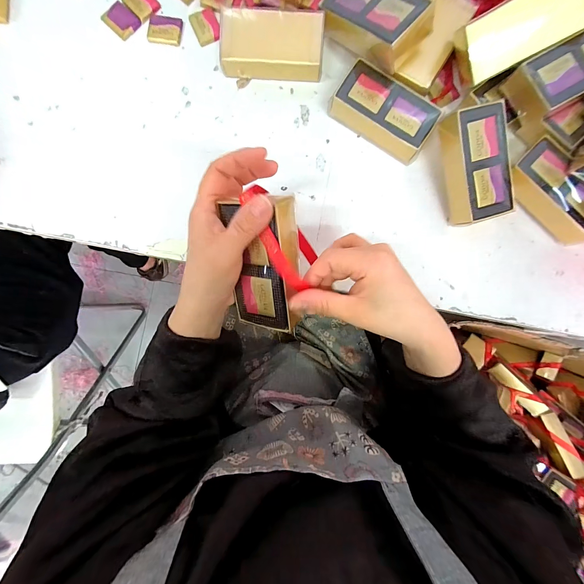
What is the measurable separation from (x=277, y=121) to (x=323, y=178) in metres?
0.092

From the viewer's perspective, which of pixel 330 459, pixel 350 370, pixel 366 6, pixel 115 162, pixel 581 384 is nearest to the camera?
pixel 330 459

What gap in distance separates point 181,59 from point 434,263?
40.3cm

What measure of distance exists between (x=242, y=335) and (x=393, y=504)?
31.5cm

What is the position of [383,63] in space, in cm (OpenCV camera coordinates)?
(10.0, -25.1, 31.0)

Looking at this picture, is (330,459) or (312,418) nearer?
(330,459)

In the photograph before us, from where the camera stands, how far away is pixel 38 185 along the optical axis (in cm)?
34.2

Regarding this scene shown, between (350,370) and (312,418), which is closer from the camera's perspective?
(312,418)

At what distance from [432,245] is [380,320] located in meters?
0.170

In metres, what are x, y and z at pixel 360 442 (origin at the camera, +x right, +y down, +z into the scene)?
(0.066, 0.146, 0.274)

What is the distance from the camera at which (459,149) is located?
297mm

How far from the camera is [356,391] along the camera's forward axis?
416 millimetres

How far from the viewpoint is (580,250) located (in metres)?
0.341

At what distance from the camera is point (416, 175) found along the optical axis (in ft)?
1.127

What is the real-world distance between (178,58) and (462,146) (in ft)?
1.170

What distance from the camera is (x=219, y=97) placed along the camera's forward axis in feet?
1.158

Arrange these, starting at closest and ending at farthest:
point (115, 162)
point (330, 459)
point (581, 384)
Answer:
point (330, 459), point (115, 162), point (581, 384)

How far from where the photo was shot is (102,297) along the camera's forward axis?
1.093m

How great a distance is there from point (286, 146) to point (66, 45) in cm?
30.7

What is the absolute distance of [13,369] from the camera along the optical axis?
536mm

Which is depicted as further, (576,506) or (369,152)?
(576,506)

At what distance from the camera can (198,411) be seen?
29.3 cm

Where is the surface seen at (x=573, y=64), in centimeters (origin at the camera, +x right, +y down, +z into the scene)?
(28.3, -22.9, 28.4)
